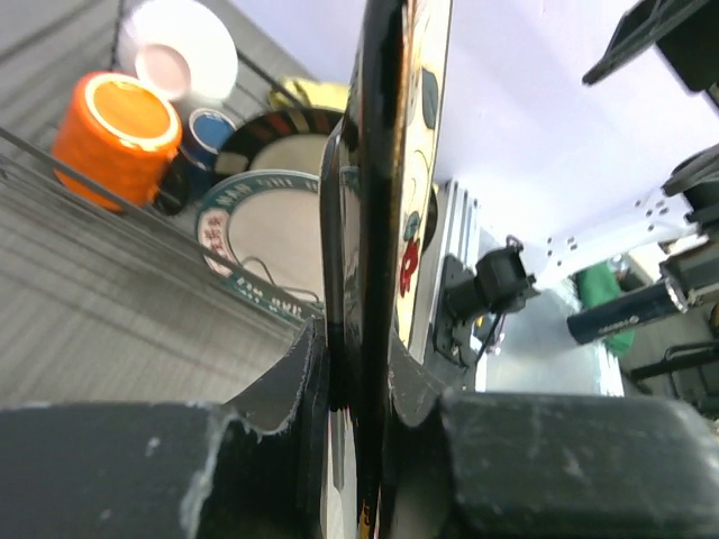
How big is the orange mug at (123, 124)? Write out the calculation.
Real span ~ 9.1 cm
Edges: (95, 181), (143, 85)
Span in pixels = sqrt((143 - 95)**2 + (181 - 85)**2) = 107 px
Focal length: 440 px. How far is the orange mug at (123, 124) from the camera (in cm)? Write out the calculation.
Distance from the camera = focal length * real span / span in pixels = 440 * 9.1 / 107 = 37.4 cm
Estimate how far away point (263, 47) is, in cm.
69.4
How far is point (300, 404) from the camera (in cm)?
7.6
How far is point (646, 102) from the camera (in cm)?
71.2
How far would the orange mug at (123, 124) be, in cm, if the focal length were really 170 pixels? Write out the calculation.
Distance from the camera = focal length * real span / span in pixels = 170 * 9.1 / 107 = 14.5 cm
